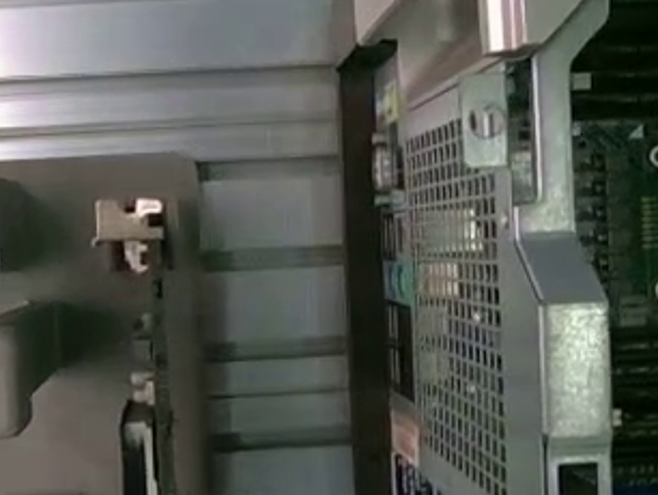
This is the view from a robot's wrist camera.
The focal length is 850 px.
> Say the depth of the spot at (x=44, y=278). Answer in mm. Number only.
351
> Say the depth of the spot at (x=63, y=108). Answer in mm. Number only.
359
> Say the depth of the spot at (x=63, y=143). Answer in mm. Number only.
359
